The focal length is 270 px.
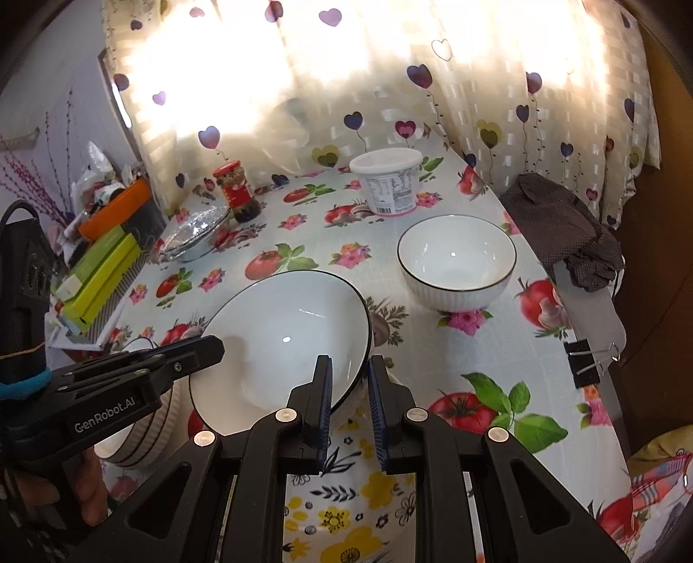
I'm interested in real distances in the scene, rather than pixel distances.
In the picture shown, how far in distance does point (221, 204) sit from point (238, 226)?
0.284ft

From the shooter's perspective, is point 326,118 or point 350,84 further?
point 326,118

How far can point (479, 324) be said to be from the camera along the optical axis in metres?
0.243

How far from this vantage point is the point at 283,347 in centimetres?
17.4

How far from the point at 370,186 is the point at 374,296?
187mm

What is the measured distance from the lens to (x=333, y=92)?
18.62 inches

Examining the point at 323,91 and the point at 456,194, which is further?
the point at 323,91

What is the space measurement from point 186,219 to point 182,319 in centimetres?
39.4

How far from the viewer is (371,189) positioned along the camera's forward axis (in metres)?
0.390

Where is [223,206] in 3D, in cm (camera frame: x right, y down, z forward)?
(-28.6, -20.5, 55.5)

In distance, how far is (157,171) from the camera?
0.513 meters

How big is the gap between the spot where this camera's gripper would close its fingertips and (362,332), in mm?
21

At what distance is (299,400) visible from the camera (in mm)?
87

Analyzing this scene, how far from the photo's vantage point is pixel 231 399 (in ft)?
0.472

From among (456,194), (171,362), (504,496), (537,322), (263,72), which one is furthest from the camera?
(263,72)

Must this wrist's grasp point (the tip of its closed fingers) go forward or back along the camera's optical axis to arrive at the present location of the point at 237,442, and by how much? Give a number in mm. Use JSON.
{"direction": "back", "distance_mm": 64}

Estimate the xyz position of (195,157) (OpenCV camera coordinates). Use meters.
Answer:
(-0.419, -0.380, 0.584)

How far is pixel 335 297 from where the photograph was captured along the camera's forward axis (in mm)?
164

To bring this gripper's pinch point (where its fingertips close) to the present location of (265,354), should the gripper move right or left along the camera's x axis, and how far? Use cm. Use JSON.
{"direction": "left", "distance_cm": 5.6}

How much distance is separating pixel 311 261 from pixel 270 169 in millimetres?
405

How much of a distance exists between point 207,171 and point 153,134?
207 mm

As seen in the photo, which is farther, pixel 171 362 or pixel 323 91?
pixel 323 91

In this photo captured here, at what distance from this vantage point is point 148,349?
0.447 ft

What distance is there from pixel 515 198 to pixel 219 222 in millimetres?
695

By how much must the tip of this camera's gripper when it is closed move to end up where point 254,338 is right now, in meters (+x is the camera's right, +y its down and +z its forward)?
(-0.064, -0.006, 0.046)

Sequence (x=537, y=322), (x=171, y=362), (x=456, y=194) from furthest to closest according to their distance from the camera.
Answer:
(x=456, y=194), (x=537, y=322), (x=171, y=362)

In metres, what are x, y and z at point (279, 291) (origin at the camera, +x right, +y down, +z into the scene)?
(-0.046, -0.002, 0.180)
